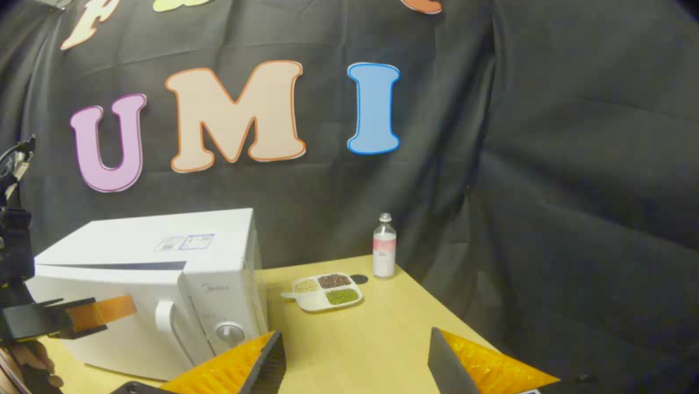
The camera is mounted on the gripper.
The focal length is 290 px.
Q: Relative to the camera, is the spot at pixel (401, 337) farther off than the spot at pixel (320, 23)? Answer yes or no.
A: no
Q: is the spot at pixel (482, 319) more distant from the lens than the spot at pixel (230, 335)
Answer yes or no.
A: yes
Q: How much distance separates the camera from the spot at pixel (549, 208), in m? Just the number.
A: 0.649
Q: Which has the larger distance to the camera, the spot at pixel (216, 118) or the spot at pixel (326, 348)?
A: spot at pixel (216, 118)
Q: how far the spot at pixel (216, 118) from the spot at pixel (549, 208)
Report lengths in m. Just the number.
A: 0.944
